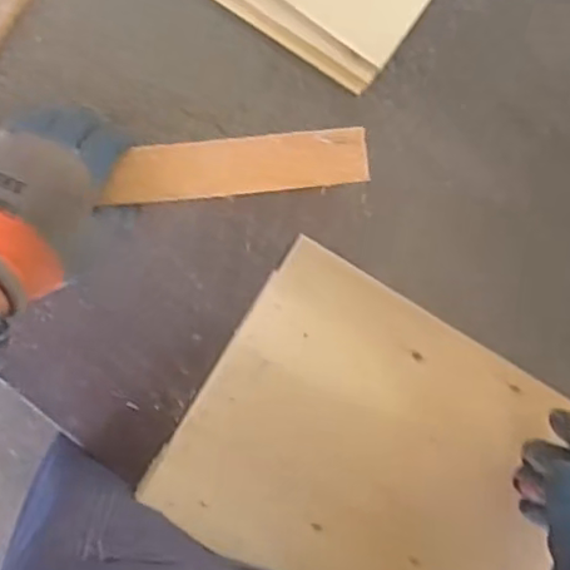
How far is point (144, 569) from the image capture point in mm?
449

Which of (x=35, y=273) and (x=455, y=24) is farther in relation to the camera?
(x=455, y=24)

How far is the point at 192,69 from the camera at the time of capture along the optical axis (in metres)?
0.539

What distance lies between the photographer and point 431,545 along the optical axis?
56.6 centimetres

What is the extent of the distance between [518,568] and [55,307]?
388 mm

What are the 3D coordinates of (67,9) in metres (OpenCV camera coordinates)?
(-0.166, -0.209, 0.521)

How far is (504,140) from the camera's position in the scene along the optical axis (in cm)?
56.1

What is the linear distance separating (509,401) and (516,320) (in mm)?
66

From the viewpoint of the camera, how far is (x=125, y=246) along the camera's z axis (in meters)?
0.545

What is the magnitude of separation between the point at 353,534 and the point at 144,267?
0.816 ft

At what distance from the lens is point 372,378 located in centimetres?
55.2

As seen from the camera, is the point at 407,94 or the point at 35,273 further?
the point at 407,94

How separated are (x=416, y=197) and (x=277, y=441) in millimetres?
212

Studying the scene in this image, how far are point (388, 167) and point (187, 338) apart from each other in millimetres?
204

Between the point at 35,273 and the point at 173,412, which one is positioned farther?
the point at 173,412

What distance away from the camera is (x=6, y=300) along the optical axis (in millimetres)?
440

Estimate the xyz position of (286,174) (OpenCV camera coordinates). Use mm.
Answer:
(0, -79, 512)

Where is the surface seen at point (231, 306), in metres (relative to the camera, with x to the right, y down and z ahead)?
(-0.042, 0.015, 0.560)

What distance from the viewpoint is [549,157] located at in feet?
1.862

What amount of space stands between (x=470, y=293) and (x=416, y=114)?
0.481 feet

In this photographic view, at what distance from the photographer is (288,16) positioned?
0.541m
